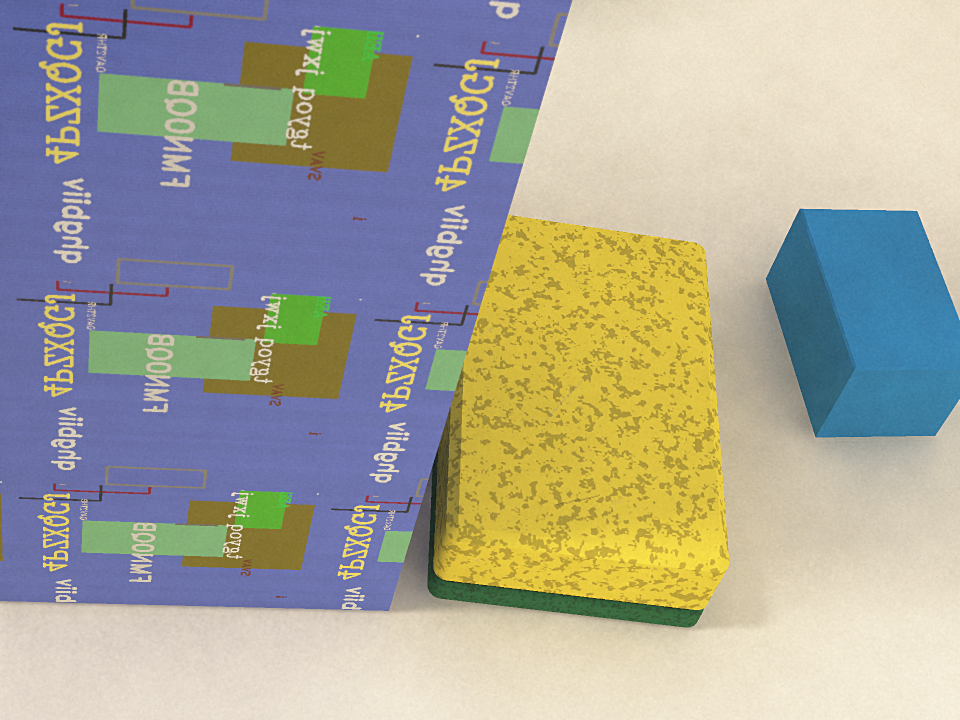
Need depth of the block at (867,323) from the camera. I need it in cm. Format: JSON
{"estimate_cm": 39.0}
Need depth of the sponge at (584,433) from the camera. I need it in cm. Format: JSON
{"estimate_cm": 35.9}
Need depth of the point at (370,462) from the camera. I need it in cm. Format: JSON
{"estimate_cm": 31.2}
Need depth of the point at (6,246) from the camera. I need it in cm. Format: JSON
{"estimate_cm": 26.1}
